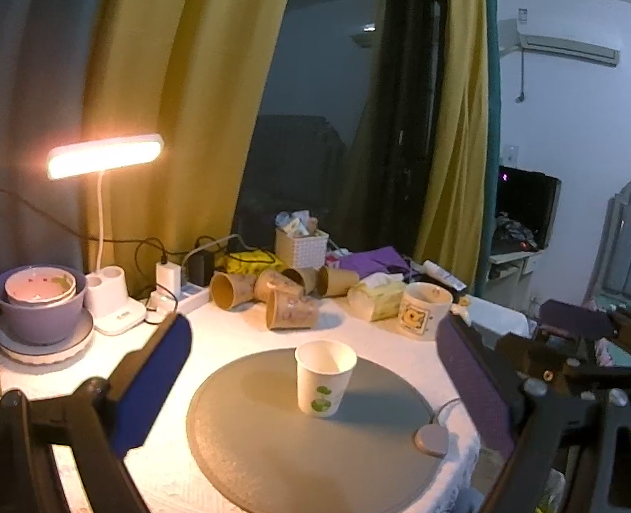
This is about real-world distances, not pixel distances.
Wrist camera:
The distance separating pixel (454, 219) and pixel (120, 402) is roughly 138.2 centimetres.
Looking through the camera, pixel (167, 13) is about 41.5 centimetres away.
Comparing pixel (115, 346) with pixel (248, 99), the nearer to the camera is pixel (115, 346).
